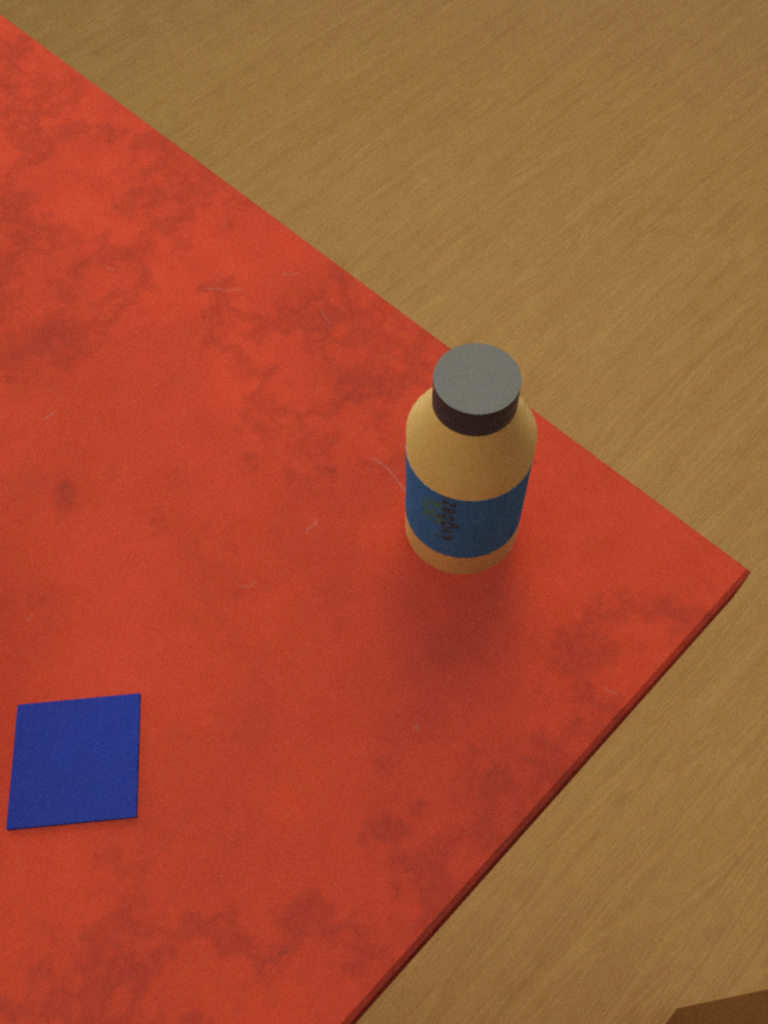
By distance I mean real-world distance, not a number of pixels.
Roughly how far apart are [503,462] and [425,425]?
0.030m

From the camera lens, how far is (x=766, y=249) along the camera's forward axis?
5.110 feet

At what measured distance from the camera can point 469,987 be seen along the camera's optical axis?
3.433ft

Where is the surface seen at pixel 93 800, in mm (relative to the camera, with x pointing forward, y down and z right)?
(364, 107, -108)

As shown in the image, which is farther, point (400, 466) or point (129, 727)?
point (400, 466)

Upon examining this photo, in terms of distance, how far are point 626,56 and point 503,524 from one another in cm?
169.1

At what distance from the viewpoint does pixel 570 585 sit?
406mm

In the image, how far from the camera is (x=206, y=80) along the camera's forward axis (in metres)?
1.781

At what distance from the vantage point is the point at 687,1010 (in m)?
0.980

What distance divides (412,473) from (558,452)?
10.0 centimetres

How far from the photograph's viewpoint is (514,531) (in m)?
0.400

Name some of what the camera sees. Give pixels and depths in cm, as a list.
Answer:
- tile (75, 762): 37.1 cm

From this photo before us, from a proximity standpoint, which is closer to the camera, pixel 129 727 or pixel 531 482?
pixel 129 727

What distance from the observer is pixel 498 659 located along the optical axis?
15.38 inches

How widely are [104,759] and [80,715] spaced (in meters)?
0.021

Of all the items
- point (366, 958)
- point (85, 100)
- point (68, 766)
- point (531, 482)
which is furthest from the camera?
point (85, 100)

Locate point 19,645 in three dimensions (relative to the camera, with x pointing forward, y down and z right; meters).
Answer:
(0.397, 0.054, -0.147)

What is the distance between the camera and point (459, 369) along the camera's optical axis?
13.14 inches
